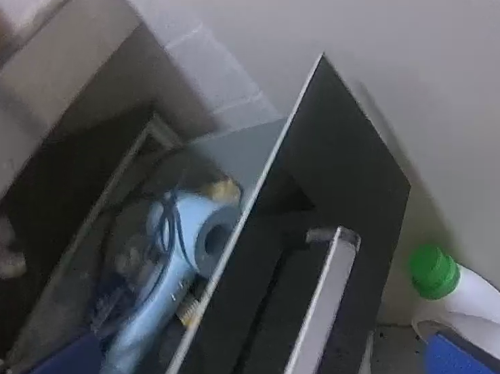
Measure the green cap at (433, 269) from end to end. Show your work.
Physical size ~ 5.9 cm
Endpoints: (412, 284), (451, 257)
Apparent size = sqrt((451 - 412)**2 + (284 - 257)**2) = 47 px
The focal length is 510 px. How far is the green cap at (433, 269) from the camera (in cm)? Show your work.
Depth = focal length * physical size / apparent size = 510 * 5.9 / 47 = 64.0 cm
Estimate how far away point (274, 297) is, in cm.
35.8
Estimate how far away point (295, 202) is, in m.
0.375
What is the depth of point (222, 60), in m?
0.510
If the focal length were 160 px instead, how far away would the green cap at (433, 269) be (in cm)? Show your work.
Depth = focal length * physical size / apparent size = 160 * 5.9 / 47 = 20.1 cm
